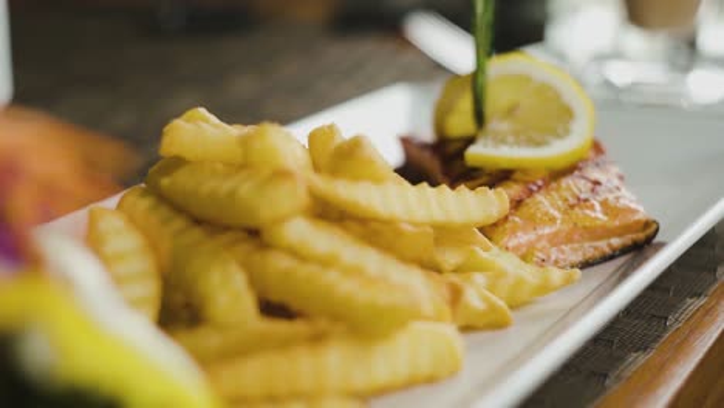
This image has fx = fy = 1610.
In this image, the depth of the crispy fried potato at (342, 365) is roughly 48cm.
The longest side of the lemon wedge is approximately 7cm.
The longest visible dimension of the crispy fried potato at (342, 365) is 7cm.
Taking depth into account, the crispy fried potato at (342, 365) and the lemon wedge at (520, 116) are 22cm apart.
